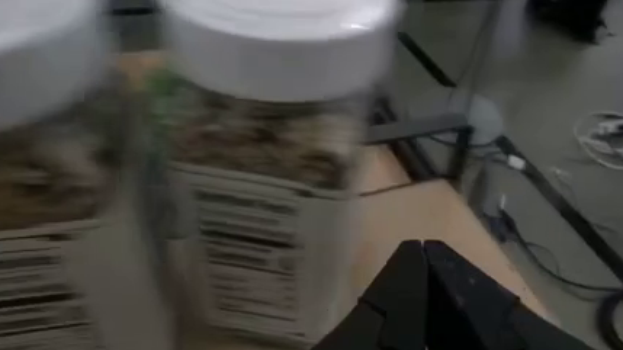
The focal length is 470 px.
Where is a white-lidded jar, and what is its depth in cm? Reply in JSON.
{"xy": [282, 12], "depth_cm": 8.8}
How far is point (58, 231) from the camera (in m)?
0.084
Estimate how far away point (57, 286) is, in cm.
9.3
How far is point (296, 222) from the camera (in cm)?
10.5
